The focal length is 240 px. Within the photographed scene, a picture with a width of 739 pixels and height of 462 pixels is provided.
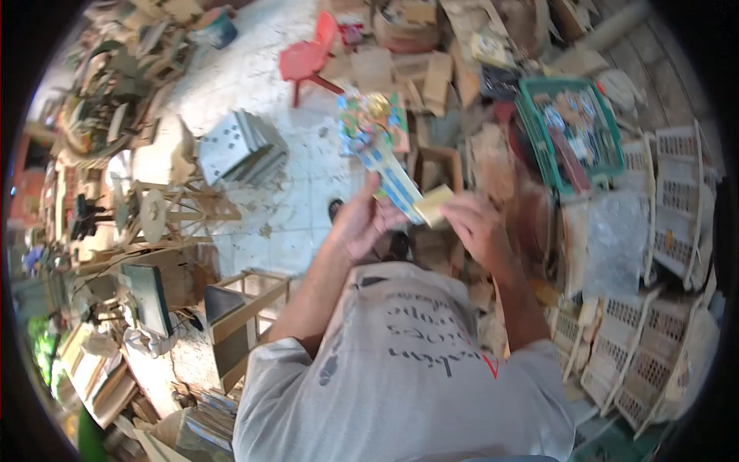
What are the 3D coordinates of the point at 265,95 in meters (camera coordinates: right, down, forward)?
(-0.734, -0.979, 1.309)

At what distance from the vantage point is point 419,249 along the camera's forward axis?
134.2 centimetres

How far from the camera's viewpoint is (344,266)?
1.099 ft

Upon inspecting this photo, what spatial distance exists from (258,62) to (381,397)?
2061mm

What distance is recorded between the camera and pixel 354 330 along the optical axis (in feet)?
0.93

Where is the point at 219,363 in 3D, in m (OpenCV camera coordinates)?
(-0.496, 0.417, 0.577)

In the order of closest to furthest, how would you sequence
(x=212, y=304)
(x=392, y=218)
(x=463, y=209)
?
1. (x=463, y=209)
2. (x=392, y=218)
3. (x=212, y=304)

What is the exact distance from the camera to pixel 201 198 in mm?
1269

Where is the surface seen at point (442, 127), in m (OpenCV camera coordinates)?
(0.407, -0.623, 1.207)

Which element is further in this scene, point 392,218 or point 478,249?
point 392,218

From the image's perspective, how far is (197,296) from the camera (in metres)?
1.29

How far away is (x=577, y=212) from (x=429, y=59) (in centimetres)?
109.4

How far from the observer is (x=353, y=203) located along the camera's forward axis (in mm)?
327

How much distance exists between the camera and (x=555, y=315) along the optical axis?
0.58m

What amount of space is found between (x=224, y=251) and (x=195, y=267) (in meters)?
0.25

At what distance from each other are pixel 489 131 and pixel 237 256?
5.159 ft

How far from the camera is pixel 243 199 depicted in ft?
4.39

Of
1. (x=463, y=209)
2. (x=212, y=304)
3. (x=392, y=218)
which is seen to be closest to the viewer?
(x=463, y=209)

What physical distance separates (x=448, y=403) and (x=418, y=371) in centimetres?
4.9

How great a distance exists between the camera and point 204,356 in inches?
54.66

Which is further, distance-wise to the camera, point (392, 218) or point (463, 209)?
point (392, 218)

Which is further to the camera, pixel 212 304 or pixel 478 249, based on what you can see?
pixel 212 304

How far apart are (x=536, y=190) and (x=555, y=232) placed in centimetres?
13.2
